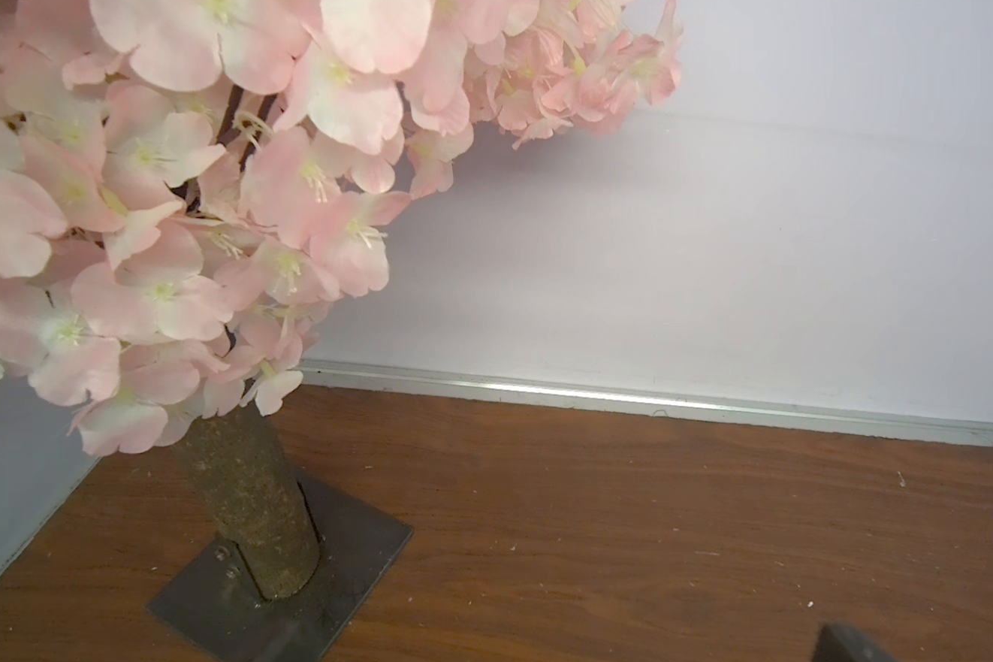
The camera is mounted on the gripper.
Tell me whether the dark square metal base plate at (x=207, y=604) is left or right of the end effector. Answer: Left!
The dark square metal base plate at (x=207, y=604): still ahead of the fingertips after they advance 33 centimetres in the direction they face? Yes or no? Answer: No
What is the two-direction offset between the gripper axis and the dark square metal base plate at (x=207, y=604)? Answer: Left: 26.2 centimetres / down: 24.9 centimetres
